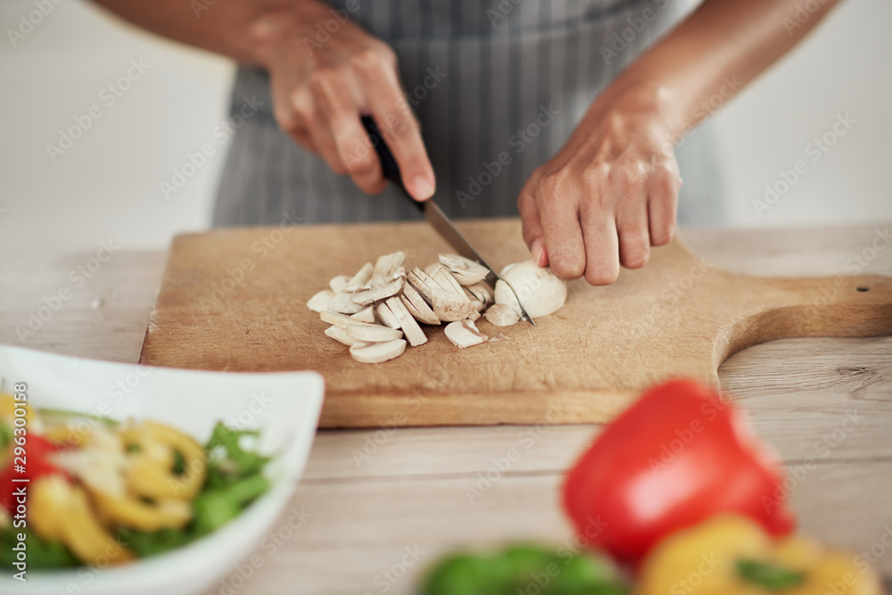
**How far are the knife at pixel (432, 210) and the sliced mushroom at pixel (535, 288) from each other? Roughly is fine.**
107 mm

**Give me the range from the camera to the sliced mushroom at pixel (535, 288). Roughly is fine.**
609 mm

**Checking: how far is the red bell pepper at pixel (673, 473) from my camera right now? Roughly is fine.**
394 mm

